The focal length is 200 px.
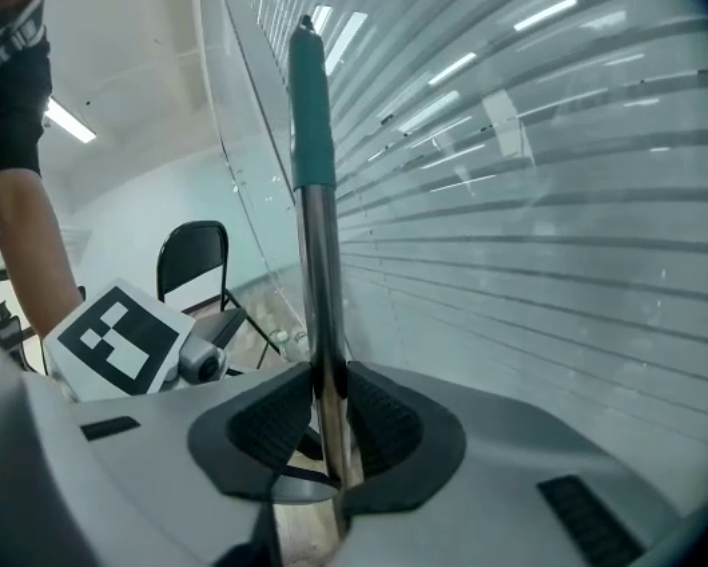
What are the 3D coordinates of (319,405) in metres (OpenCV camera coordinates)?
(-0.018, 0.069, 0.105)

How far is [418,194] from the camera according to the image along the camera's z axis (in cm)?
16.7

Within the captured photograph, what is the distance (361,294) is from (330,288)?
282mm

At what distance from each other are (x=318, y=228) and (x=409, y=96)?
0.138 m

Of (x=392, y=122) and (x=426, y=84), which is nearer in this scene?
(x=426, y=84)

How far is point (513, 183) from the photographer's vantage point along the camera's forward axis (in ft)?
0.326

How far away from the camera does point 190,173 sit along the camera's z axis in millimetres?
2464

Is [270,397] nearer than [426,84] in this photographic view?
Yes

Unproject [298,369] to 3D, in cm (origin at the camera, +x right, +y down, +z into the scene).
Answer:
(-2.8, 4.5, 9.8)

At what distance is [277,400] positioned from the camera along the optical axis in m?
0.075

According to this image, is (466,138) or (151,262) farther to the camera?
(151,262)

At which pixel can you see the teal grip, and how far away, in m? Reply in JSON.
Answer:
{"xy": [311, 111], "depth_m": 0.077}

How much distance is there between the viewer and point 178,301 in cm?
268.4

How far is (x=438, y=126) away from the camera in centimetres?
11.7

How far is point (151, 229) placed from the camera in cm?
231.2

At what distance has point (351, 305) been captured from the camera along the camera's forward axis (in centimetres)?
44.4

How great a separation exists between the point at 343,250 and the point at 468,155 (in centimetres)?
26.3

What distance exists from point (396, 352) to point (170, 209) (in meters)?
3.945
